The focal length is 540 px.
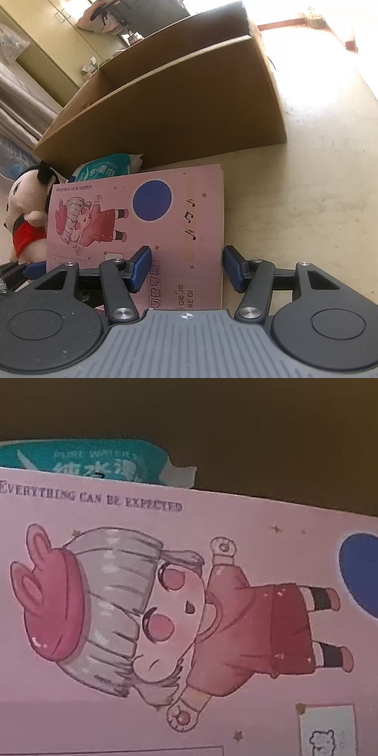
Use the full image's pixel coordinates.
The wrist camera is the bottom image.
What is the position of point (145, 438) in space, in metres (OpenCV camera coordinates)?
(-0.017, -0.054, 0.222)

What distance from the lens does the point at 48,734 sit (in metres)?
0.123

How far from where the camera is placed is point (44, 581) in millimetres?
137

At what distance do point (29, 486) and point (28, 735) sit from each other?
0.224 feet

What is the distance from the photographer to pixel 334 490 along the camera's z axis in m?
0.258

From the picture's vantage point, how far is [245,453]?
0.772 ft

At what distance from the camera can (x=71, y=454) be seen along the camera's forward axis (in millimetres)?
202

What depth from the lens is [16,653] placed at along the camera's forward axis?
128 mm

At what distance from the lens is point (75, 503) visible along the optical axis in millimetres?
149

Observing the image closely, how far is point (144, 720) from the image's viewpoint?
0.131m

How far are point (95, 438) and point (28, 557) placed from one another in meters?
0.096

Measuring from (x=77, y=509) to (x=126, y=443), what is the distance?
7.3 centimetres

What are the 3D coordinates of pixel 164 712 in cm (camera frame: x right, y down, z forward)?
(-0.6, 3.7, 13.3)
